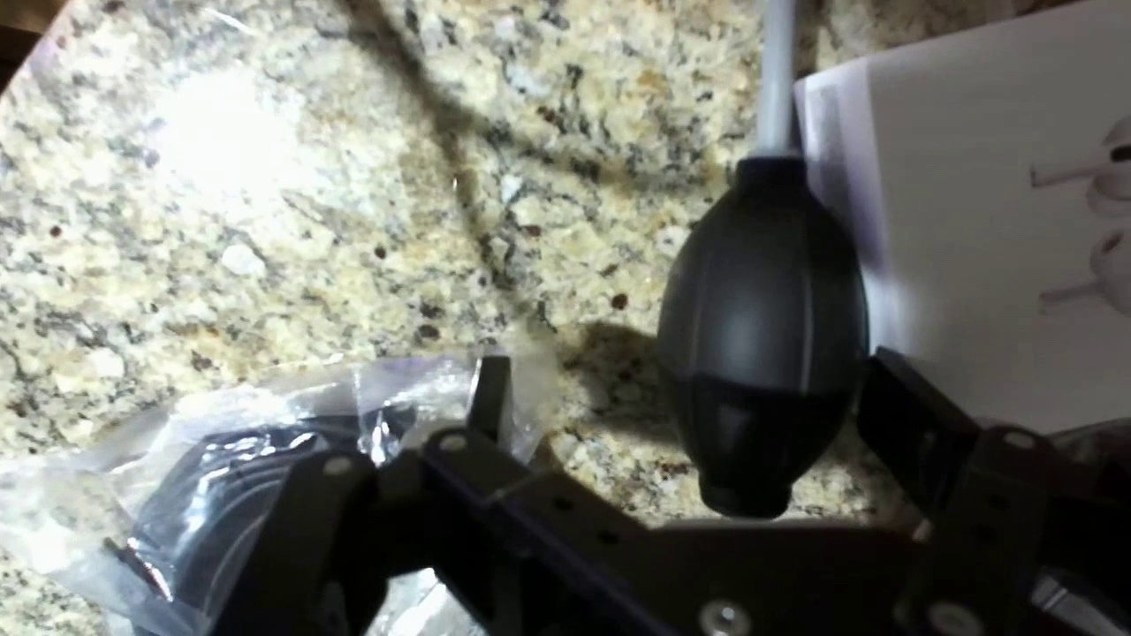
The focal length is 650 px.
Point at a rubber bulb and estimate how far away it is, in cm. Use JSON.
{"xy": [764, 327], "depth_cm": 14.7}
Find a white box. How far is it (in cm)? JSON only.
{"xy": [980, 230], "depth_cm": 15.1}
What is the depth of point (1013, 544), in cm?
8.4
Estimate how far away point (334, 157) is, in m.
0.191
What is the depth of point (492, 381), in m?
0.141
